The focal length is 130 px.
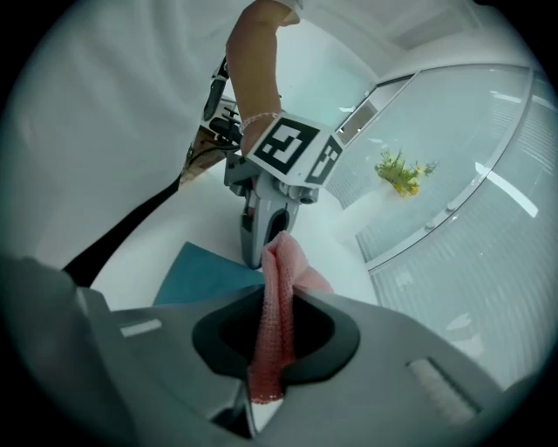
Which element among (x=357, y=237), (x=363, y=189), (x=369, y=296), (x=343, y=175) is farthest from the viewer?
(x=343, y=175)

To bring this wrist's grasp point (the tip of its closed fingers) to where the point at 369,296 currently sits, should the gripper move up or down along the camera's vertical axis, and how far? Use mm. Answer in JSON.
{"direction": "down", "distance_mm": 184}

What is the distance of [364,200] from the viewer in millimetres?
356

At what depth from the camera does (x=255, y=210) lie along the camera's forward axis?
14.5 centimetres

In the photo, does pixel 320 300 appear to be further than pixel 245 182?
No

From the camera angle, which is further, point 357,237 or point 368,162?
point 368,162

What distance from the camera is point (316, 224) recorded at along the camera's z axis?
1.331 feet

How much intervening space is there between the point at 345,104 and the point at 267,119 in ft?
7.768

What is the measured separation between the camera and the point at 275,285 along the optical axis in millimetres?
95

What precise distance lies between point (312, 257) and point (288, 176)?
23.0cm

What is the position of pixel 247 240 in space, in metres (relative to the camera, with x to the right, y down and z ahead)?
(-0.042, 0.026, 0.163)

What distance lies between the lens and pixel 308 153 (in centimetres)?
10.5

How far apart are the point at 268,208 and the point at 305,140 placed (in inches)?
3.27

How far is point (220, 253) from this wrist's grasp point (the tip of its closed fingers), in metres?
0.104

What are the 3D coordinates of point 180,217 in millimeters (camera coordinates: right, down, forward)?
(-147, -3, 168)

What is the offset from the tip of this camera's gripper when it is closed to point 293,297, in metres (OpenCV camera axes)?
(0.017, 0.006, -0.015)

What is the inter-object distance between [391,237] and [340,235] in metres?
0.247

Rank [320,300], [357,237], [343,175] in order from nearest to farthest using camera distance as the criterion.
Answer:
[320,300] < [357,237] < [343,175]

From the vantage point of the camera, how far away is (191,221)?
17.6cm

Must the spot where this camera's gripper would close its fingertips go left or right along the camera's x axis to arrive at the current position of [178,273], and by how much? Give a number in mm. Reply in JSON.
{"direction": "left", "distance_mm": 106}

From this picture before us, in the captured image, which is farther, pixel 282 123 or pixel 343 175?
pixel 343 175

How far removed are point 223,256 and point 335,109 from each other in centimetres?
243.2

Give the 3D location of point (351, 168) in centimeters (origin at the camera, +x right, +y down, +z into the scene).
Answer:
(56.1, -39.9, 91.8)

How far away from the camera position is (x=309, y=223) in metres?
0.385

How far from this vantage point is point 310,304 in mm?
77

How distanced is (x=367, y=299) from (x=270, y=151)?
1.475 ft

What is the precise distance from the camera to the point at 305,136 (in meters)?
0.106
